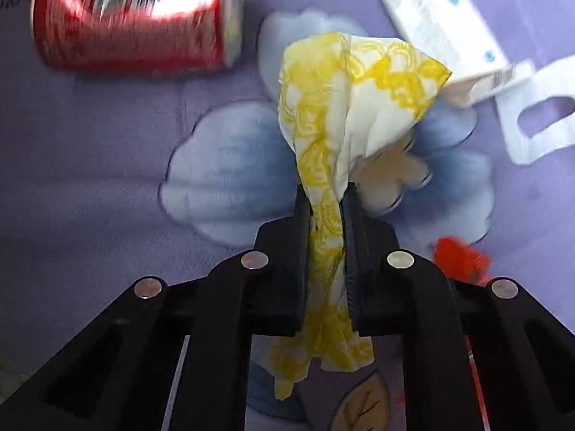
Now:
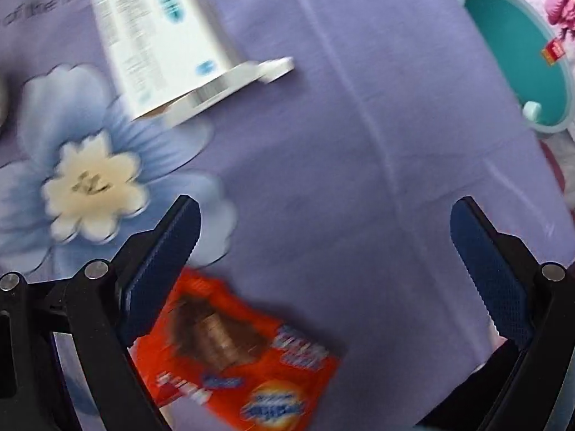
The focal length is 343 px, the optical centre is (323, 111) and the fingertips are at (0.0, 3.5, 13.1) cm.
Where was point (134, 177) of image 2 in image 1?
[408, 148]
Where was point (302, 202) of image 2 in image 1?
[537, 193]
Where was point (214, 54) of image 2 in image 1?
[494, 46]
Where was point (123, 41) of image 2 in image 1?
[408, 7]
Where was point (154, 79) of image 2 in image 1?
[448, 53]
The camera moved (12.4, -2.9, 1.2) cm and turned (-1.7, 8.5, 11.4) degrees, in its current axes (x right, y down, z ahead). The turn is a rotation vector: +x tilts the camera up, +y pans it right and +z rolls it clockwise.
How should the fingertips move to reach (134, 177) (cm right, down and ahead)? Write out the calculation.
Match in image 1: (408, 148)
Lens distortion: too large to triangulate
Estimated depth: about 16.3 cm
Right of the camera: about -10.2 cm
Down from the camera: about 3.6 cm
Offset = (right, down, depth) - fingertips = (-10.2, 3.6, 16.3) - (0.0, 3.5, 13.1) = (-10.2, 0.1, 3.2) cm
If I closed now, would that point be between the fingertips? no
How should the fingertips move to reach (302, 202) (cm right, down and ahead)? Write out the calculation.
Match in image 1: (537, 193)
Lens distortion: too large to triangulate
Estimated depth: about 18.6 cm
Right of the camera: about -1.2 cm
Down from the camera: about 5.1 cm
Offset = (right, down, depth) - fingertips = (-1.2, 5.1, 18.6) - (0.0, 3.5, 13.1) = (-1.2, 1.6, 5.5) cm
If I closed now, would that point be between the fingertips? no
